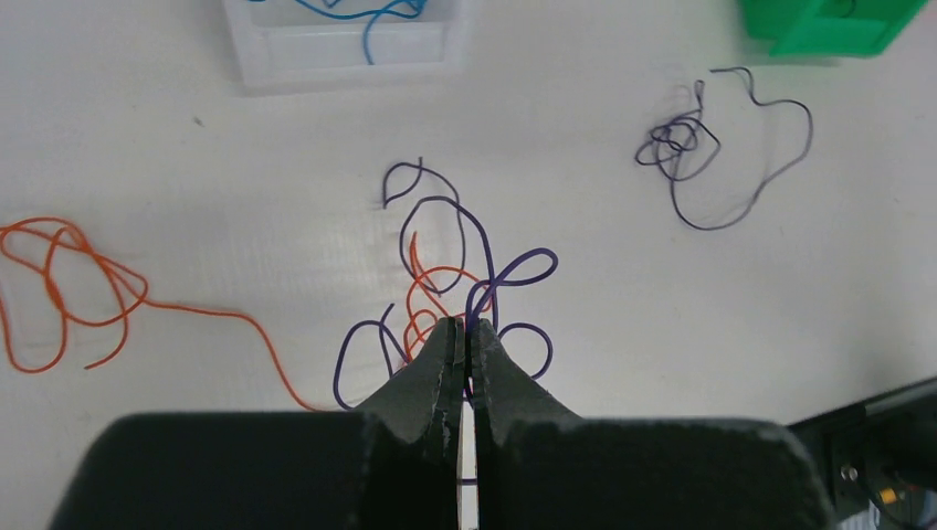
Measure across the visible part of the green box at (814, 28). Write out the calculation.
Actual span ≈ 12.0 cm
Opposite edges: (747, 28), (903, 28)
Span in the image = 903 - 747 = 156 px
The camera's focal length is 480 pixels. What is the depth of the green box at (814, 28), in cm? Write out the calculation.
Distance from the camera = focal length · actual span / span in the image = 480 · 12.0 / 156 = 36.9 cm
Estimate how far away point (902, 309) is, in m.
0.462
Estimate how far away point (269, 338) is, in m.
0.272
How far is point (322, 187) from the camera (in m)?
0.279
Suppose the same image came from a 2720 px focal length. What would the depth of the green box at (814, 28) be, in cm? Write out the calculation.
Distance from the camera = focal length · actual span / span in the image = 2720 · 12.0 / 156 = 209.2 cm
